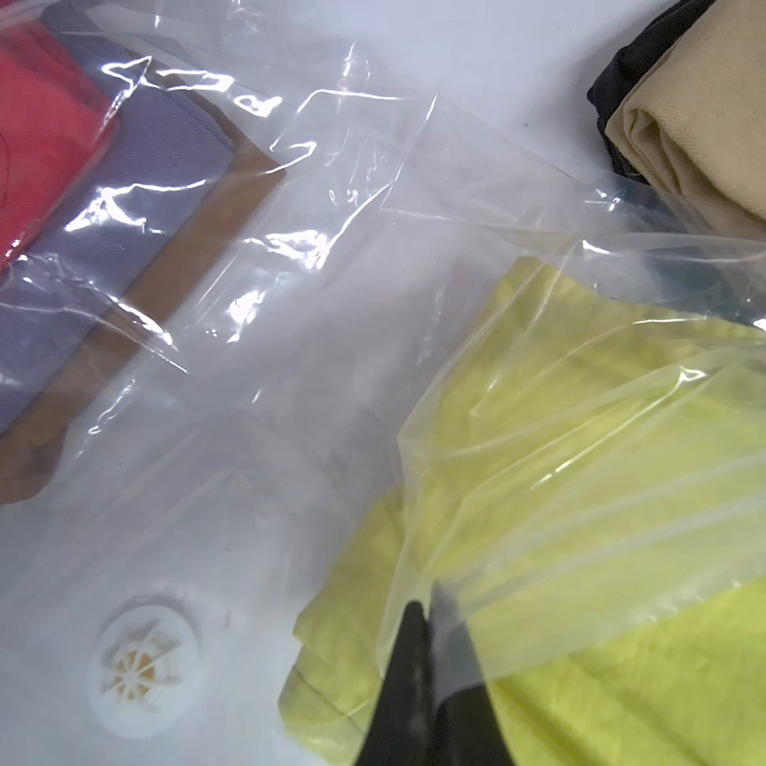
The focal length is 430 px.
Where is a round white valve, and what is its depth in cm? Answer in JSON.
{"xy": [146, 662], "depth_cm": 21.7}
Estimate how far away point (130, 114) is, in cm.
19.5
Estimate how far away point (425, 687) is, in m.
0.070
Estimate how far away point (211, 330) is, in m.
0.255
